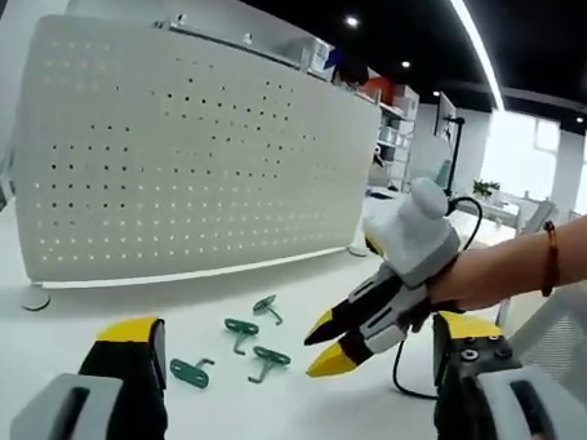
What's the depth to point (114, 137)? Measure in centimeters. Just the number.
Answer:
28.4
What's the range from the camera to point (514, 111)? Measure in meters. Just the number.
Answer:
3.969
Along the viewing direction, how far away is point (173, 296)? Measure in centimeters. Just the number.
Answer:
37.1
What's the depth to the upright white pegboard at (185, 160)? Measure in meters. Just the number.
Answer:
0.363
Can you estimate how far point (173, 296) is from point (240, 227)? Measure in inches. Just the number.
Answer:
6.5
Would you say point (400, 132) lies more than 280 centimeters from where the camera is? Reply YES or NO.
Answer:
YES
